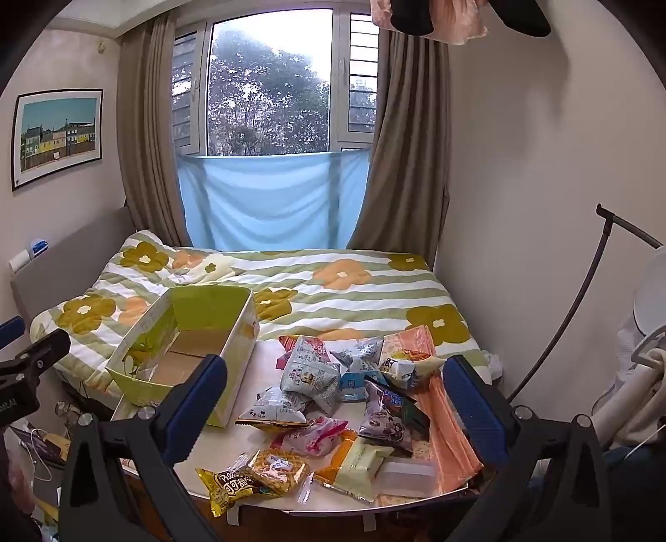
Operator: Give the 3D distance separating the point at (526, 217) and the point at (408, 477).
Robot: 90.0 cm
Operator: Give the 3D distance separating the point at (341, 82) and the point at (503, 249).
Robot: 135.1 cm
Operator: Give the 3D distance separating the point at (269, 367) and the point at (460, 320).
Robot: 75.8 cm
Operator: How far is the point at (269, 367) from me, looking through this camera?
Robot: 52.2 cm
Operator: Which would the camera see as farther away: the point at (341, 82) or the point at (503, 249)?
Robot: the point at (341, 82)
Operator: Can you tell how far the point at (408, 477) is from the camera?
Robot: 28.4 cm
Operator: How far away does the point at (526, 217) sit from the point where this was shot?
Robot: 70.9 cm
